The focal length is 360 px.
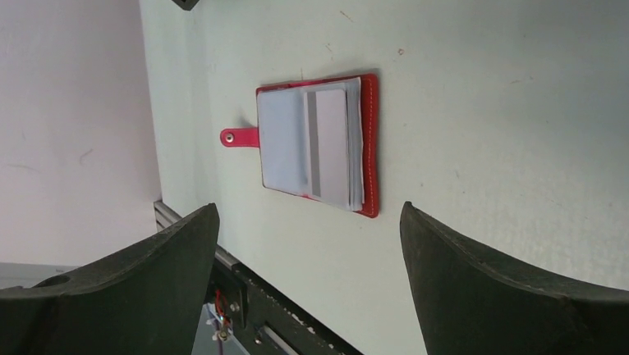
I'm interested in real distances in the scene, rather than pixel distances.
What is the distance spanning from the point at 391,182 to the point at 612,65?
13.5 cm

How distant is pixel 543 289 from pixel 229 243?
46.1cm

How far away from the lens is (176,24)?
510 millimetres

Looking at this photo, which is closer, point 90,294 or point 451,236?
point 90,294

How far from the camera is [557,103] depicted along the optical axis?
16.5cm

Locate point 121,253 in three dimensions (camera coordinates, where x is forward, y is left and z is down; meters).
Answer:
(0.092, 0.051, 0.020)

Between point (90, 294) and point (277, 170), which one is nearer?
point (90, 294)

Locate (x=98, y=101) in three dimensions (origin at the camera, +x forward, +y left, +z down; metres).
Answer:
(0.659, 0.409, -0.144)

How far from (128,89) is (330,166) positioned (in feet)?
1.914

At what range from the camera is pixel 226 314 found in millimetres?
515

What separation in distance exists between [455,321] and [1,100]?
74.8cm

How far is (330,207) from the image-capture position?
308mm

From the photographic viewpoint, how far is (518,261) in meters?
0.090

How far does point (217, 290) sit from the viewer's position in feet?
1.708

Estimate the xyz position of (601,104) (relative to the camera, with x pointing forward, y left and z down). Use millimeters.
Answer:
(153, -125, -32)

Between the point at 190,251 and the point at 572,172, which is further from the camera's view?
the point at 572,172

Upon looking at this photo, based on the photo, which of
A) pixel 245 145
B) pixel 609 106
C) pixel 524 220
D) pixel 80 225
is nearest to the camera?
pixel 609 106

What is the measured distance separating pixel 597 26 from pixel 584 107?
3.4 centimetres

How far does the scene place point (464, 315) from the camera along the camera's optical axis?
0.088 meters

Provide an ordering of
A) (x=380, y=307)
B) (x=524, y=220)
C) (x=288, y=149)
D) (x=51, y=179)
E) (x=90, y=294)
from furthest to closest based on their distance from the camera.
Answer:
1. (x=51, y=179)
2. (x=288, y=149)
3. (x=380, y=307)
4. (x=524, y=220)
5. (x=90, y=294)

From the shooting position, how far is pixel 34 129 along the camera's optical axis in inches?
23.83

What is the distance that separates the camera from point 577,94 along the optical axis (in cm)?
15.9

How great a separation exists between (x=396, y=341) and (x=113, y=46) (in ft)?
2.274
